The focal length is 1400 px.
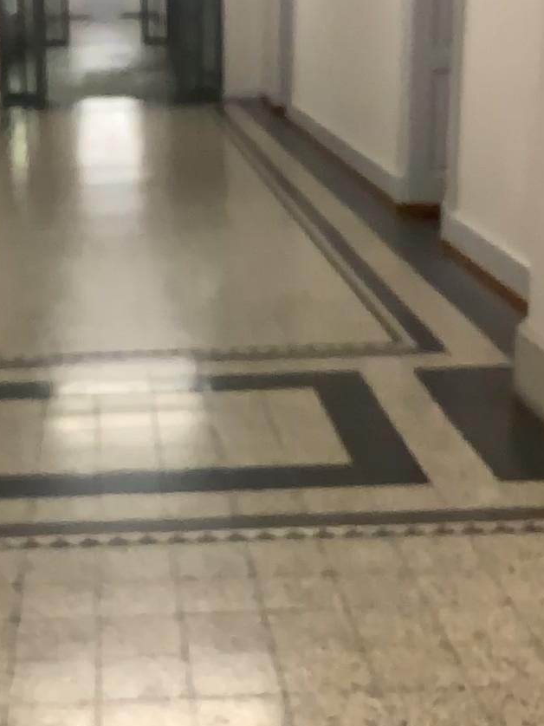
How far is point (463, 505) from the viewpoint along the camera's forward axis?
4101mm

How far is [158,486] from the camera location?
426 centimetres

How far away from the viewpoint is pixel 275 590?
3.57 meters

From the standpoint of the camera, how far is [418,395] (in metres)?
5.04

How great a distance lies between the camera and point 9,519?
401 cm
